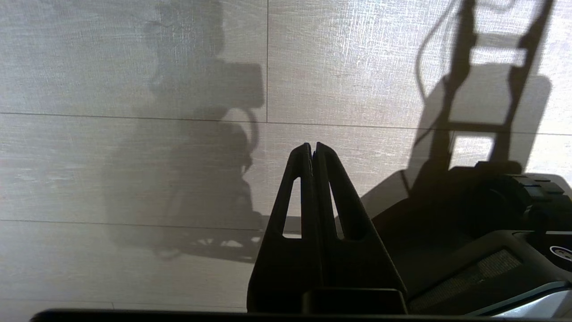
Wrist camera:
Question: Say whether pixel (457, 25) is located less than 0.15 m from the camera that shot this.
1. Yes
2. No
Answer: 2

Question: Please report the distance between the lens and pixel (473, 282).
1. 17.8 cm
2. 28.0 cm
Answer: 2

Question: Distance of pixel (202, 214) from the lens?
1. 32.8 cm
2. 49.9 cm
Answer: 2

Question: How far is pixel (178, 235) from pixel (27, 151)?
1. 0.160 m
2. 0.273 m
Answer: 2

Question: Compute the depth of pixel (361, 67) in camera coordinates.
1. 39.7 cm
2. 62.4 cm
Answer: 1

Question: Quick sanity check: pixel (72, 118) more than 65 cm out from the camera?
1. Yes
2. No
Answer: 2

